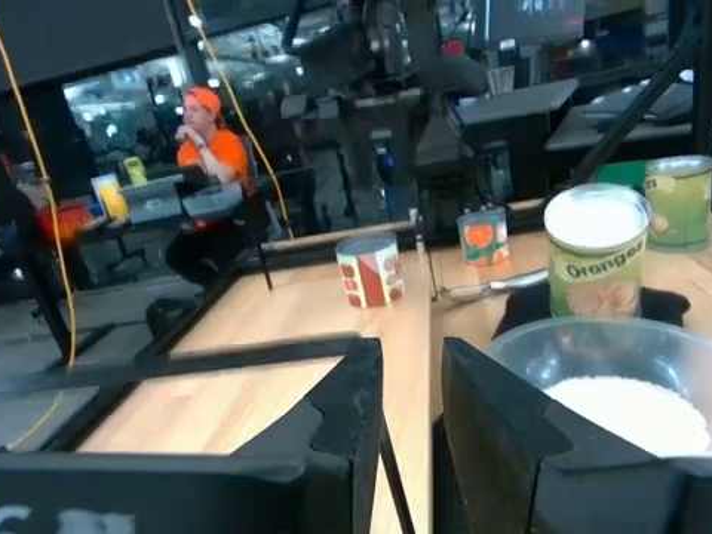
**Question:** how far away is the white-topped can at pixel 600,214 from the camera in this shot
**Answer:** Close to 33.2 centimeters.

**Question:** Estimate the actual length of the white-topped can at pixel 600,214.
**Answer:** Estimated 9.6 centimeters.

